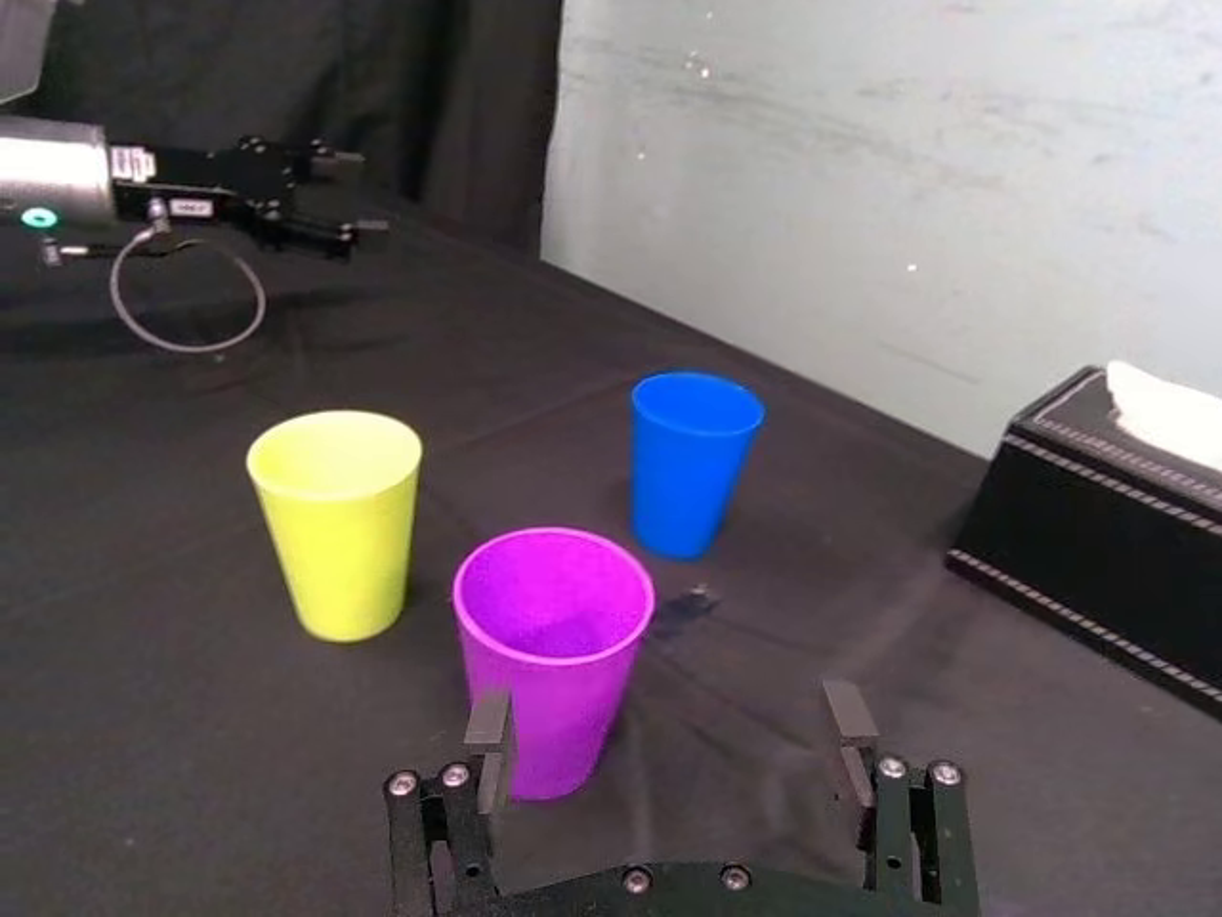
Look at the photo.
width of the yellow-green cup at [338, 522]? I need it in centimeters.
Close to 5.6 centimeters.
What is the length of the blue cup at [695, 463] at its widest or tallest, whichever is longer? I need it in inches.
Maybe 3.8 inches.
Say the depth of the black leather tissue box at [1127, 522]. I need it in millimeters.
I'd estimate 341 millimeters.
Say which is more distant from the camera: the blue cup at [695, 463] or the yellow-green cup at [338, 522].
The blue cup, I'd say.
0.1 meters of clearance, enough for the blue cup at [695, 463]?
yes
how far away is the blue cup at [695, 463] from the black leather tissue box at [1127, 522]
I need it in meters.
Around 0.199 meters, point to point.
